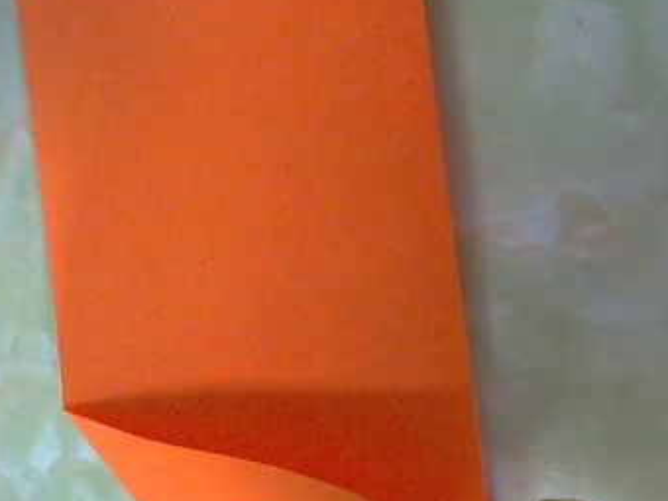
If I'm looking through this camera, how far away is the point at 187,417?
It's roughly 0.154 m from the lens.
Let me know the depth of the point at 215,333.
That's 0.148 m.
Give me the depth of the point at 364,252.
It's 0.129 m away.
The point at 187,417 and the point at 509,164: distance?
That's roughly 0.082 m.
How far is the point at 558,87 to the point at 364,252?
Close to 0.042 m.
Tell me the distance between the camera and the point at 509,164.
About 0.115 m from the camera.
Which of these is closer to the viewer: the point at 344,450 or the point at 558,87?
Pretty sure it's the point at 558,87.
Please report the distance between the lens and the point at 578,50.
Roughly 0.108 m from the viewpoint.
